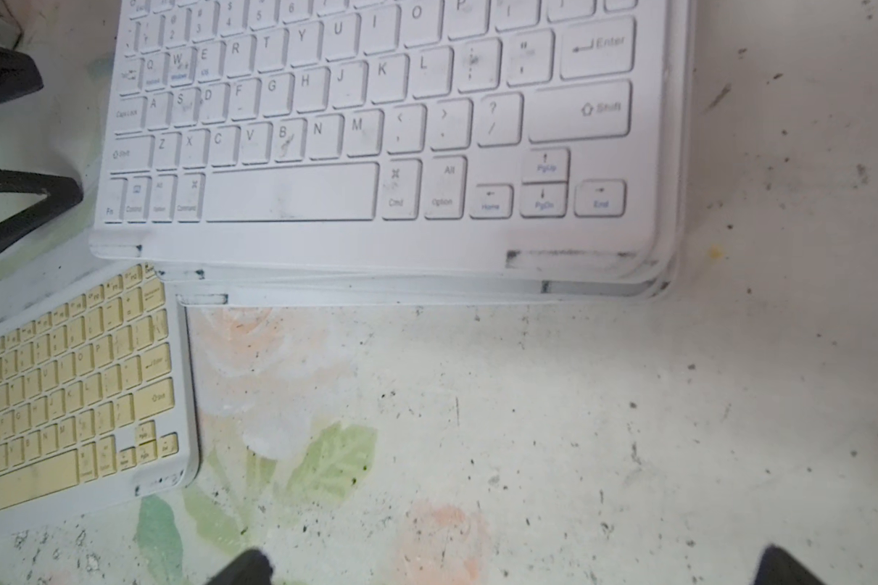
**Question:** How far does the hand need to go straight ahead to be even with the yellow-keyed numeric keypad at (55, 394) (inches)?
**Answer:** approximately 7 in

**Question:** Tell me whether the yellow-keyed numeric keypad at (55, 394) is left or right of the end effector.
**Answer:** left

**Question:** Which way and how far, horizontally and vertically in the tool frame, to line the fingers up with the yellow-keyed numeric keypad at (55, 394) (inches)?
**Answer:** left: 11 in, down: 4 in

